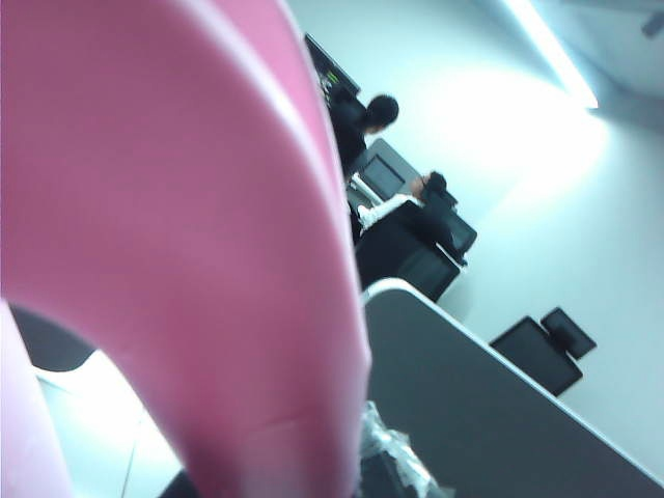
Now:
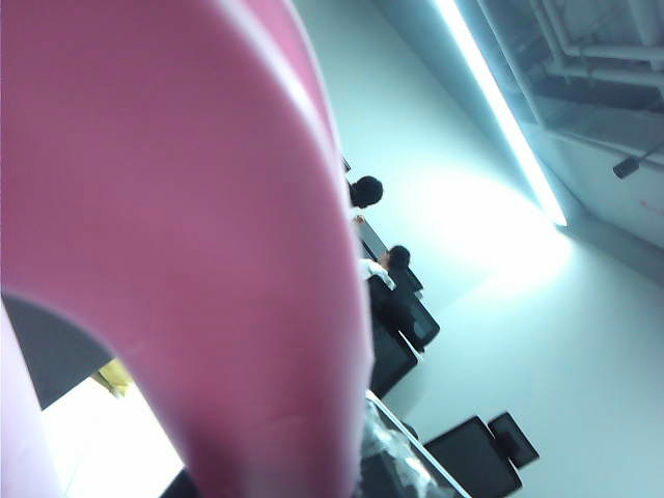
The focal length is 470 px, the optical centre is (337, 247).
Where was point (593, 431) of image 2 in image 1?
[651, 309]
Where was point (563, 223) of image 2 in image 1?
[595, 105]
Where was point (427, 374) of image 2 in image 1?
[474, 284]
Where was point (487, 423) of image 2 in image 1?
[539, 321]
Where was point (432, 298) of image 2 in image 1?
[467, 209]
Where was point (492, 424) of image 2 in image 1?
[545, 322]
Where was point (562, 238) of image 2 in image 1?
[596, 121]
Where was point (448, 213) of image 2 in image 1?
[470, 118]
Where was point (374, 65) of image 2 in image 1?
out of view
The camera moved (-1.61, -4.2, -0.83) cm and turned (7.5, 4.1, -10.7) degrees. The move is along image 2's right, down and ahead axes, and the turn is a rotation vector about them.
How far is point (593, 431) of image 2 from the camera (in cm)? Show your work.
Same point in image 1: (651, 309)
Lens distortion: small
Corrected for the turn = (651, 309) rotated by (-7.5, -4.1, 10.7) degrees = (592, 423)
Disparity in y = 423 - 431 = -8 px, too small to triangulate
Estimated depth ~ 260.4 cm
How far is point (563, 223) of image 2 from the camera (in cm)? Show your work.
Same point in image 1: (595, 105)
Lens distortion: small
Corrected for the turn = (595, 105) rotated by (-7.5, -4.1, 10.7) degrees = (562, 217)
Disparity in y = 217 - 223 = -6 px, too small to triangulate
Estimated depth ~ 360.2 cm
